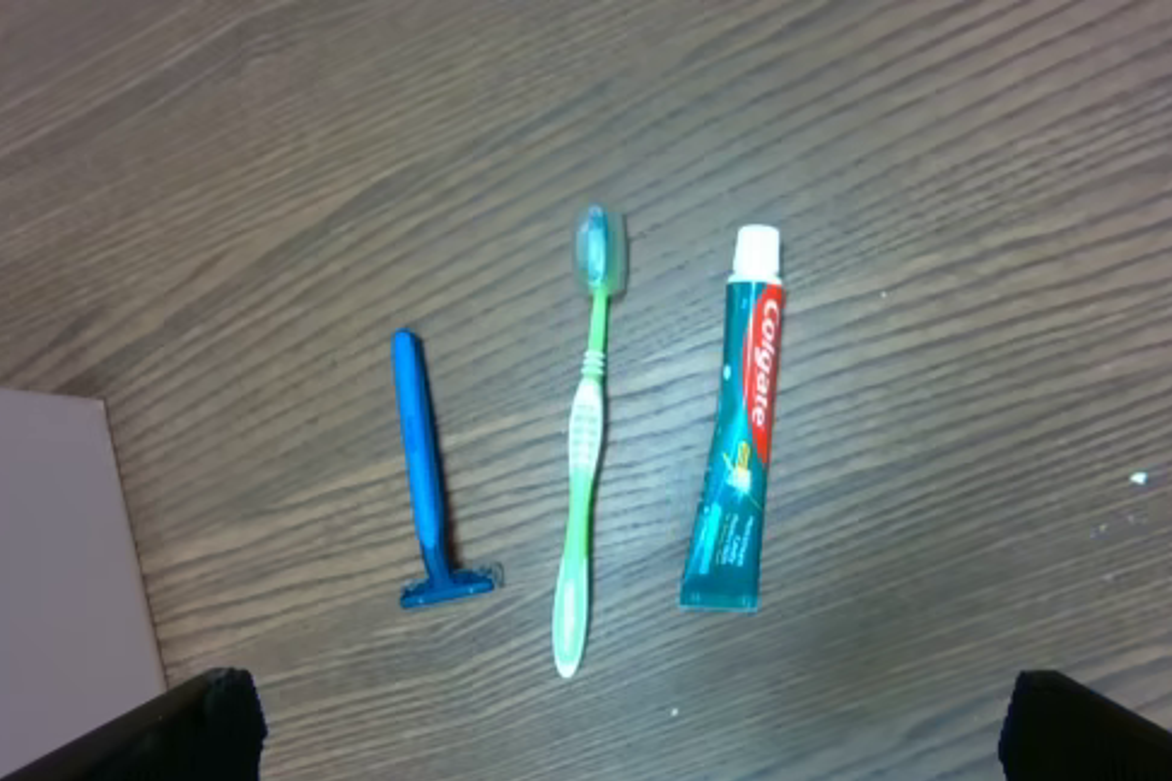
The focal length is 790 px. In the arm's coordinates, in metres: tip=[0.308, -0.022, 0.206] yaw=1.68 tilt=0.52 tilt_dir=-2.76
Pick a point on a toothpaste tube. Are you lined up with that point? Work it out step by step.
Toothpaste tube: pixel (719, 582)
Where the gripper would land: (705, 560)
Offset right in the picture ≈ 0.005 m
Offset up in the picture ≈ -0.009 m
Picture right, in the arm's axes = (cos(yaw), sin(yaw)) = (cos(1.68), sin(1.68)) = (-0.109, 0.994)
Picture up, in the arm's axes = (-sin(yaw), cos(yaw)) = (-0.994, -0.109)
Move = offset right × picture right + offset up × picture up = 0.005 × (-0.109, 0.994) + (-0.009) × (-0.994, -0.109) = (0.008, 0.006) m
New position = tip + move = (0.308, -0.022) + (0.008, 0.006) = (0.316, -0.016) m
Distance to move = √(0.008² + 0.006²) = 0.010 m
Lined up (within 0.02 m)? 0.010 < 0.02, so yes
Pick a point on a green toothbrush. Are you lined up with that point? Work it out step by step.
Green toothbrush: pixel (596, 239)
Where the gripper would land: (705, 560)
Offset right in the picture ≈ -0.043 m
Offset up in the picture ≈ 0.124 m
Picture right, in the arm's axes = (cos(yaw), sin(yaw)) = (cos(1.68), sin(1.68)) = (-0.109, 0.994)
Picture up, in the arm's axes = (-sin(yaw), cos(yaw)) = (-0.994, -0.109)
Move = offset right × picture right + offset up × picture up = -0.043 × (-0.109, 0.994) + 0.124 × (-0.994, -0.109) = (-0.119, -0.056) m
New position = tip + move = (0.308, -0.022) + (-0.119, -0.056) = (0.189, -0.078) m
Distance to move = √((-0.119)² + (-0.056)²) = 0.132 m
Lined up (within 0.02 m)? 0.132 ≥ 0.02, so no
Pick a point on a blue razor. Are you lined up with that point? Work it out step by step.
Blue razor: pixel (447, 586)
Where the gripper would land: (705, 560)
Offset right in the picture ≈ -0.105 m
Offset up in the picture ≈ -0.014 m
Picture right, in the arm's axes = (cos(yaw), sin(yaw)) = (cos(1.68), sin(1.68)) = (-0.109, 0.994)
Picture up, in the arm's axes = (-sin(yaw), cos(yaw)) = (-0.994, -0.109)
Move = offset right × picture right + offset up × picture up = -0.105 × (-0.109, 0.994) + (-0.014) × (-0.994, -0.109) = (0.025, -0.103) m
New position = tip + move = (0.308, -0.022) + (0.025, -0.103) = (0.333, -0.125) m
Distance to move = √(0.025² + (-0.103)²) = 0.106 m
Lined up (within 0.02 m)? 0.106 ≥ 0.02, so no
